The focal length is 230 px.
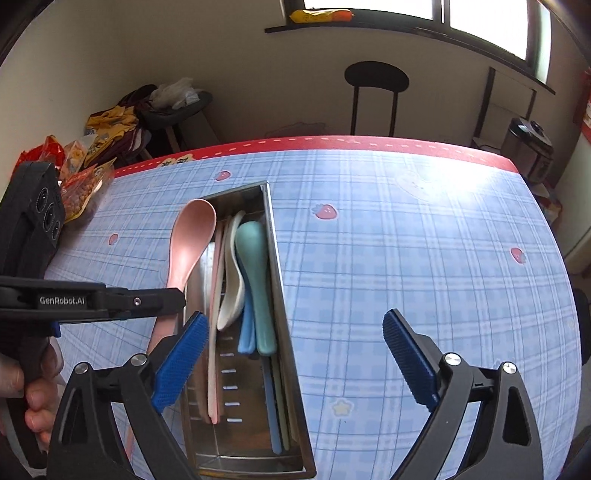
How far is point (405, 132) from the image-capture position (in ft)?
3.31

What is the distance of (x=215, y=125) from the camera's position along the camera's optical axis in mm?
1068

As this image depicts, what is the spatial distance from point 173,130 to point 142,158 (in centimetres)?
24.3

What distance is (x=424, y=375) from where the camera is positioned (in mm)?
64

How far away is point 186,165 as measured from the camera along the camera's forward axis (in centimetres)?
39.7

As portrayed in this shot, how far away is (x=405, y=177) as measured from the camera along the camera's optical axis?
0.971 ft

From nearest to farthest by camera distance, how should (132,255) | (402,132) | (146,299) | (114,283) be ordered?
1. (146,299)
2. (114,283)
3. (132,255)
4. (402,132)

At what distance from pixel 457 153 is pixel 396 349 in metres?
0.39

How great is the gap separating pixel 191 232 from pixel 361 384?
19.9 centimetres

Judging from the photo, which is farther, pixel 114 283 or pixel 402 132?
pixel 402 132

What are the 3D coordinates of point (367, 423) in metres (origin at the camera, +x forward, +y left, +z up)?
(0.140, -0.060, -0.151)

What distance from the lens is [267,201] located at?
241 mm

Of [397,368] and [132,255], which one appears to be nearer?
[397,368]

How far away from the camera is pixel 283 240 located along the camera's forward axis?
0.855 ft

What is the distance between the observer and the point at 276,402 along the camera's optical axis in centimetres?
16.0

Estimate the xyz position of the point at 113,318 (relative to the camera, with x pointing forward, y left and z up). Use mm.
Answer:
(98, 106, -44)

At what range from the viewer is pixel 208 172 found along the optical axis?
1.197 ft

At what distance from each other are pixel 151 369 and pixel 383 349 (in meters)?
0.18

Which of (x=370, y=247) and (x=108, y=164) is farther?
(x=108, y=164)

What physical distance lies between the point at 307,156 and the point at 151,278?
288 millimetres

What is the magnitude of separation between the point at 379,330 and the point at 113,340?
0.31 metres

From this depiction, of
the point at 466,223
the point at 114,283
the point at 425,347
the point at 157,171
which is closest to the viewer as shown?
the point at 425,347

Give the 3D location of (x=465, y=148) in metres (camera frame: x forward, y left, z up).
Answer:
(0.328, -0.324, 0.178)
